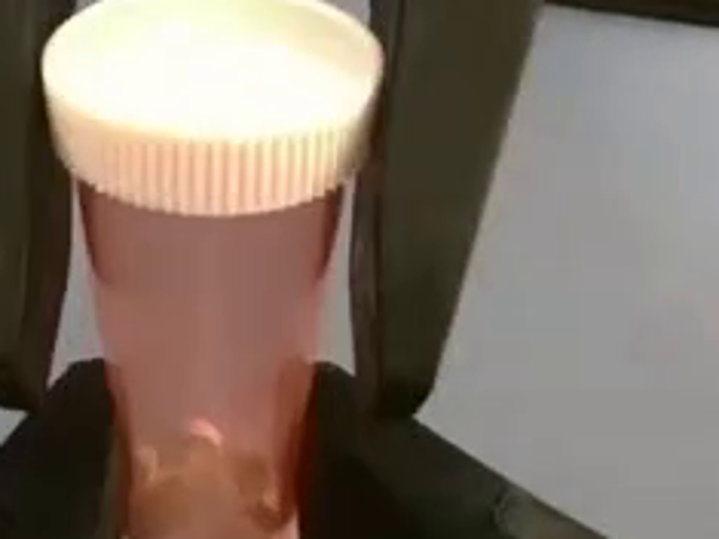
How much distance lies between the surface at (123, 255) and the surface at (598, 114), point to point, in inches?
About 15.8in.
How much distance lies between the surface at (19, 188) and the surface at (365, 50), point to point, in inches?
About 1.1in.
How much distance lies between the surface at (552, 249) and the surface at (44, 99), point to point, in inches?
About 12.2in.
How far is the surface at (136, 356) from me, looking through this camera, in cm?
About 8.3cm.
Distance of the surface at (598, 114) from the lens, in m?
About 0.453m.
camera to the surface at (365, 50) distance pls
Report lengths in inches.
About 3.0in.
